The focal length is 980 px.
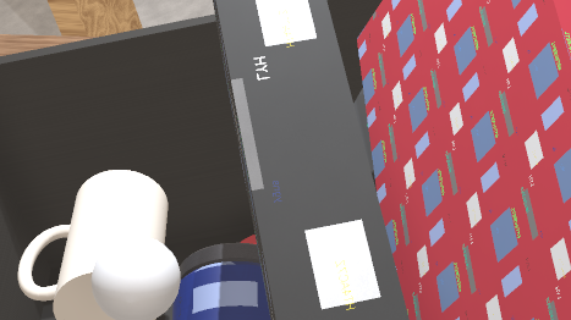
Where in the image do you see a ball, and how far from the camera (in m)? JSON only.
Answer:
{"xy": [136, 280], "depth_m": 0.635}

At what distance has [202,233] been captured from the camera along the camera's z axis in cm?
90.0

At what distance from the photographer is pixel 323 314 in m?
0.414

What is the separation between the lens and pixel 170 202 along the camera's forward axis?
87.4cm

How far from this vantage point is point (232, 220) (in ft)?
2.925

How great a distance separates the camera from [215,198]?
0.874 metres

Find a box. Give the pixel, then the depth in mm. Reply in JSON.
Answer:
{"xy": [301, 145], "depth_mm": 452}

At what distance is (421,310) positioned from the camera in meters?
0.548

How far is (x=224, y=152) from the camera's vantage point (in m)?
0.843

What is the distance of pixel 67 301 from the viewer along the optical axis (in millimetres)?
701
